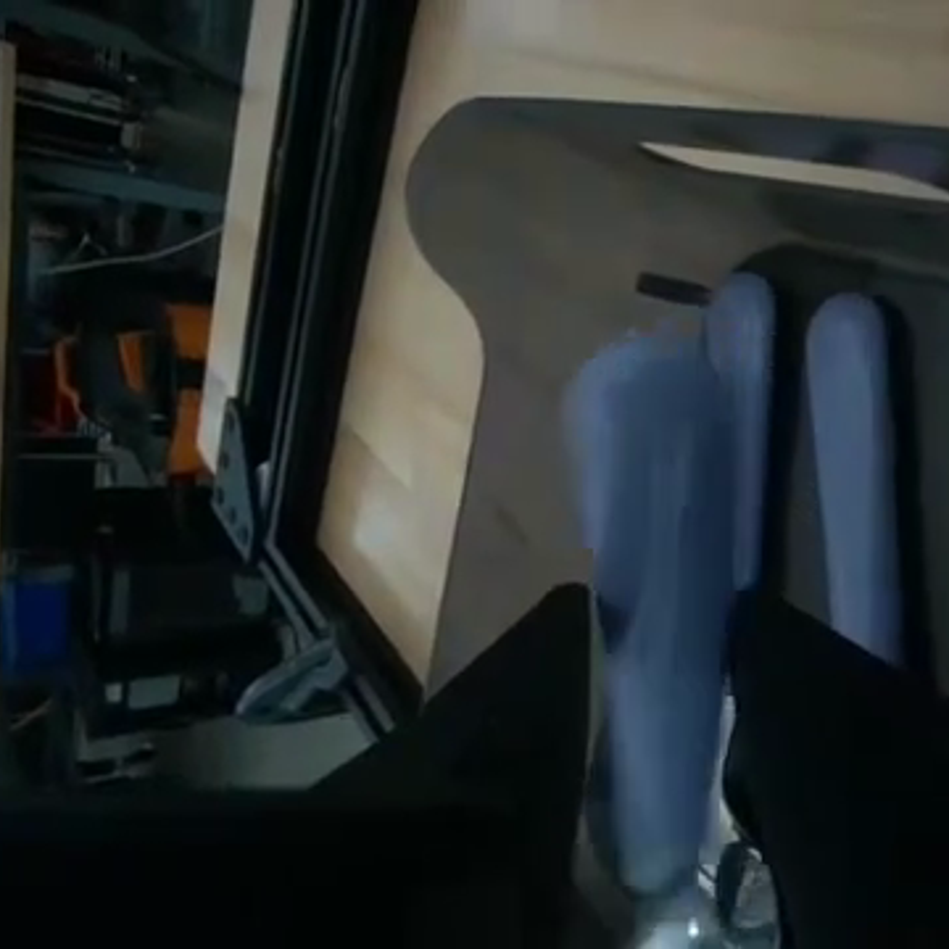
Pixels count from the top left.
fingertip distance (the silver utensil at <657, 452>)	1 in
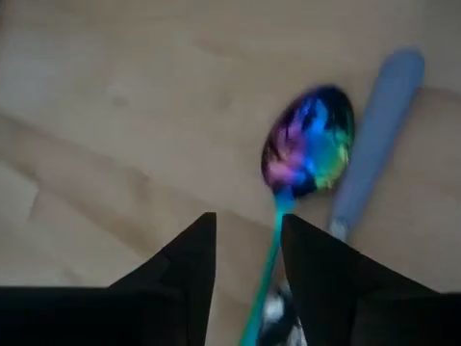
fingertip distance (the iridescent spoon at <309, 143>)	3 in
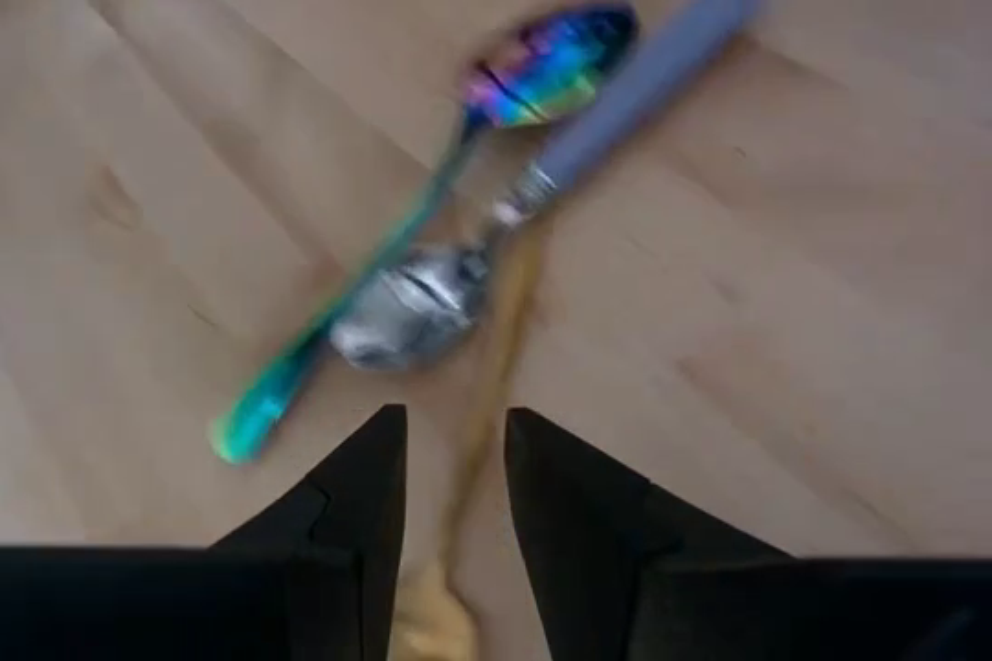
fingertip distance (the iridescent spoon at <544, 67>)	5 in
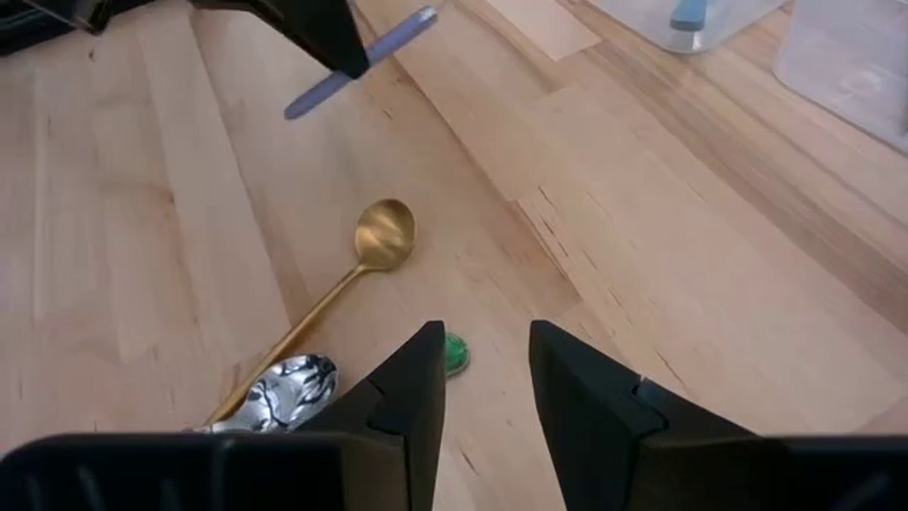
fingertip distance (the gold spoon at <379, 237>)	6 in
